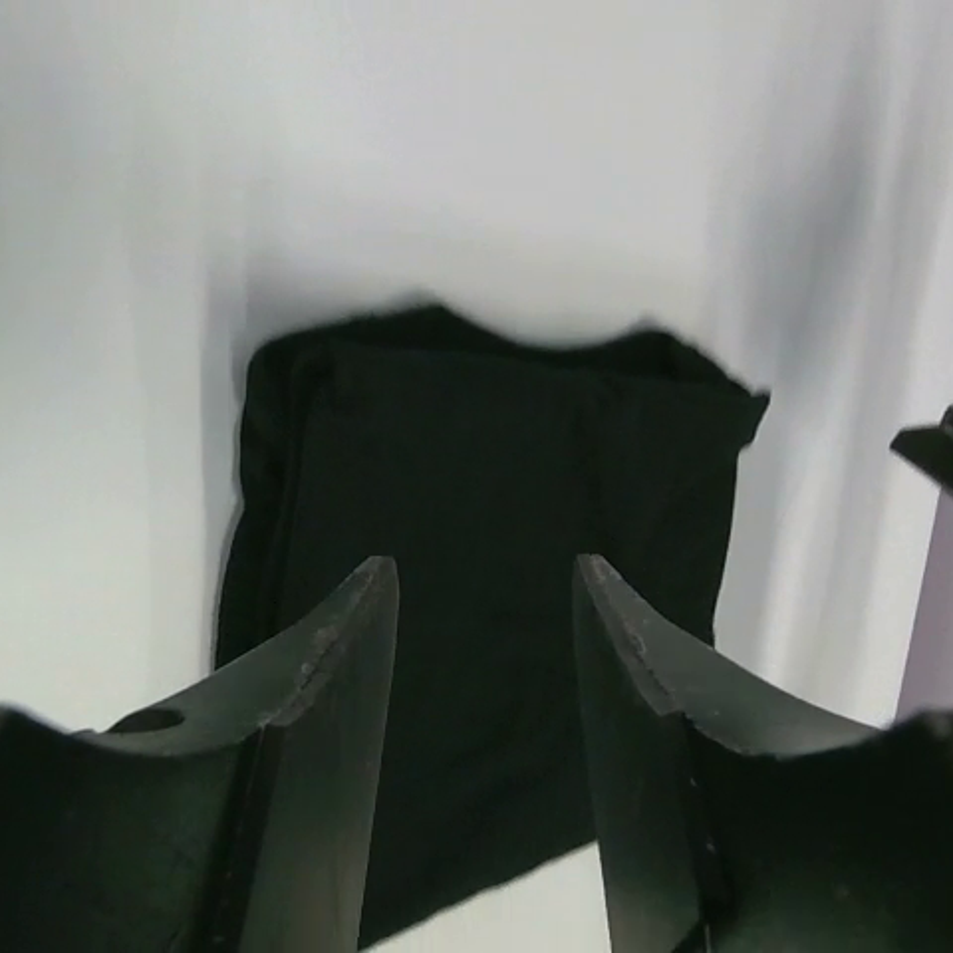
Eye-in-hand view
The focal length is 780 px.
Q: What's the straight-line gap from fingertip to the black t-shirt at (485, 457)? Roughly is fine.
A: About 15 cm straight-line.
